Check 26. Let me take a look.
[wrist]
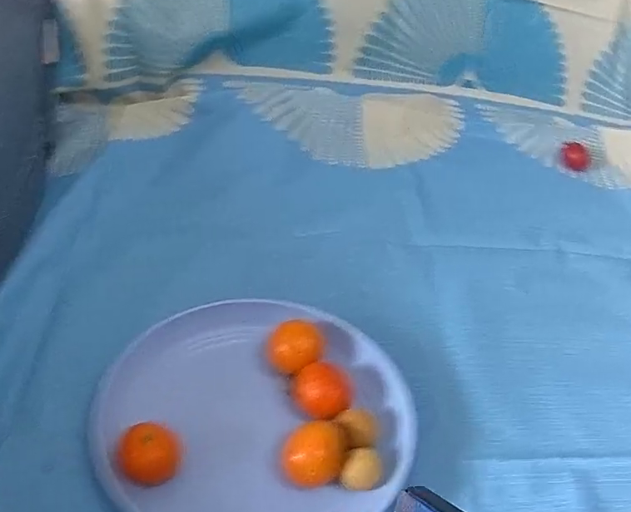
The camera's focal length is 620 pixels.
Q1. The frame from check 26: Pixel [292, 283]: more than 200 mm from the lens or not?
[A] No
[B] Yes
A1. [B] Yes

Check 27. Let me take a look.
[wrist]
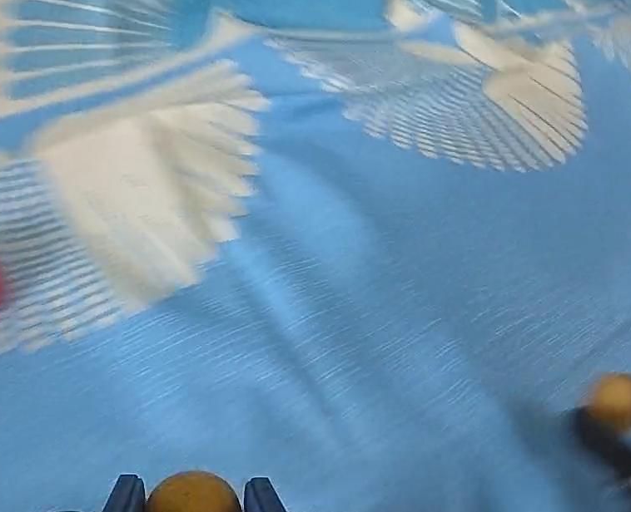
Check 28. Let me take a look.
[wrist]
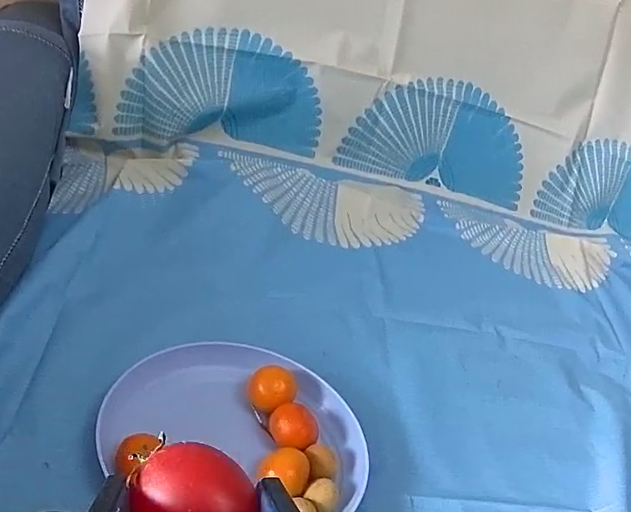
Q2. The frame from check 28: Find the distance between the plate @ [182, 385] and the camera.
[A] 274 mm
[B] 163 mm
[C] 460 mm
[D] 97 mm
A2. [C] 460 mm

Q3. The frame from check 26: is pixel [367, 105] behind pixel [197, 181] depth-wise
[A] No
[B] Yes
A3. [B] Yes

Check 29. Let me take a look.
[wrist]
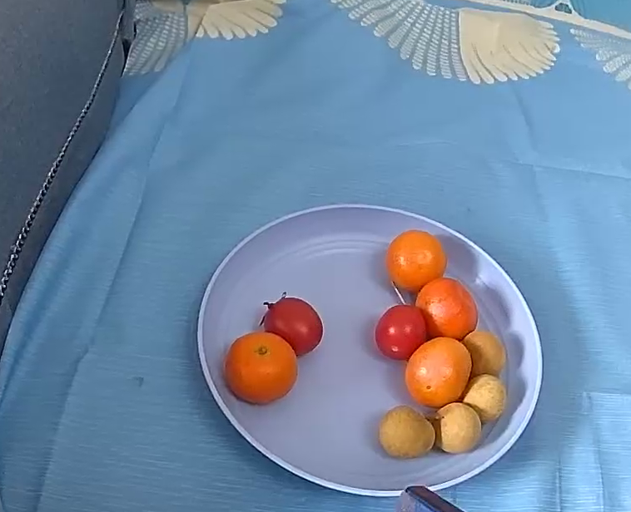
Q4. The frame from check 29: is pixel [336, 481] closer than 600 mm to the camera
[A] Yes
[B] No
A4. [A] Yes

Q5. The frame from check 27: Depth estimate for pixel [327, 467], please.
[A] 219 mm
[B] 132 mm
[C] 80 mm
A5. [A] 219 mm

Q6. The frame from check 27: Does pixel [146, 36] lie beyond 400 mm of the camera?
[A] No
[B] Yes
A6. [A] No

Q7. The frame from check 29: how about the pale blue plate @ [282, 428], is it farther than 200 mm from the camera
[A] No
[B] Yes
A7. [B] Yes

